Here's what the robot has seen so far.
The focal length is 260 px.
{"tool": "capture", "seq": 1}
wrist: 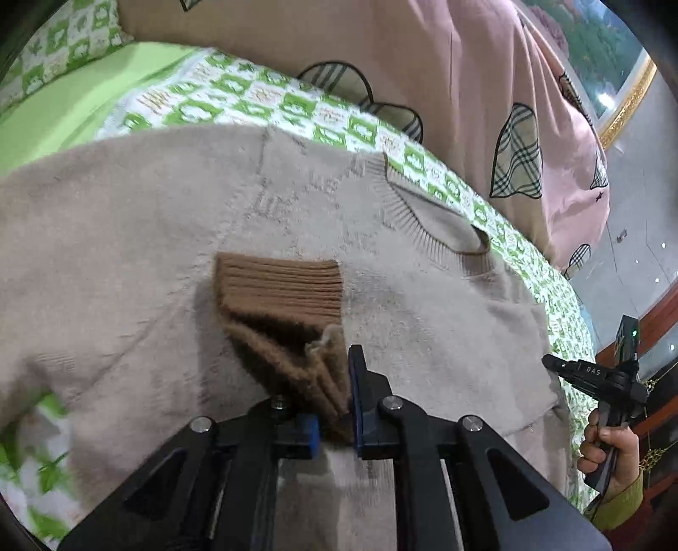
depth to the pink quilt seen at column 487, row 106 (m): 0.28
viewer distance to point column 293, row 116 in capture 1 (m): 0.23
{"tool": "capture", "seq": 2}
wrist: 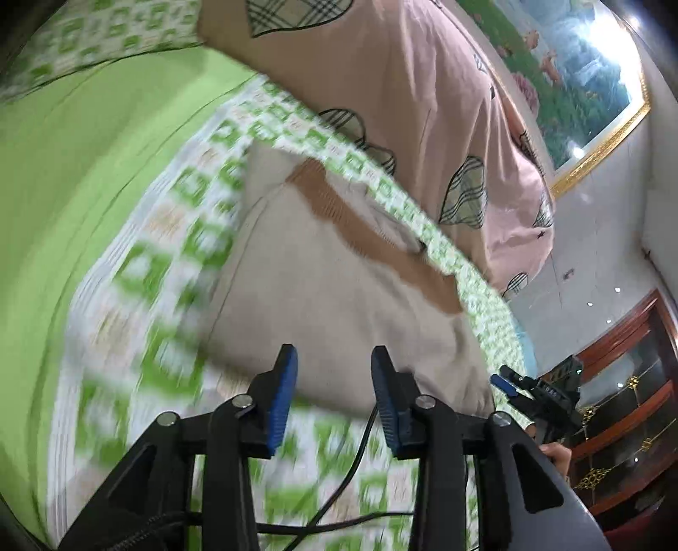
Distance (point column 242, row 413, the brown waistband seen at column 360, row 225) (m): 0.30
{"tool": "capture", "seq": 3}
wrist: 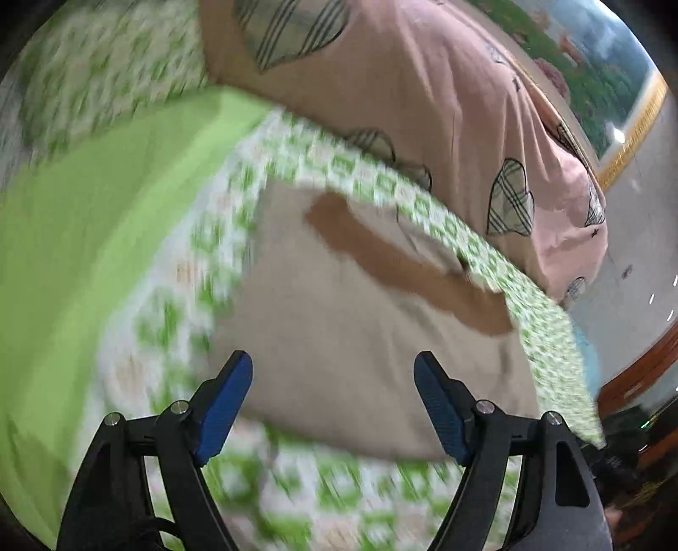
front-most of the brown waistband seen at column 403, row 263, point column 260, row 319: point column 260, row 319
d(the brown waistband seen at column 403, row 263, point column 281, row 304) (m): 0.18
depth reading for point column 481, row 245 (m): 0.53
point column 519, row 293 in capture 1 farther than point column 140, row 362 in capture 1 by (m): 0.21
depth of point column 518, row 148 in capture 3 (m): 0.39
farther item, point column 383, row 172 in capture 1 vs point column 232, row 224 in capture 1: point column 383, row 172 in capture 1
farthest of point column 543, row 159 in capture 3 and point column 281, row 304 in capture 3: point column 543, row 159 in capture 3
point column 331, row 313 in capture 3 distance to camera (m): 0.24
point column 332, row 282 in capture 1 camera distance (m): 0.14
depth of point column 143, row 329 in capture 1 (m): 0.09
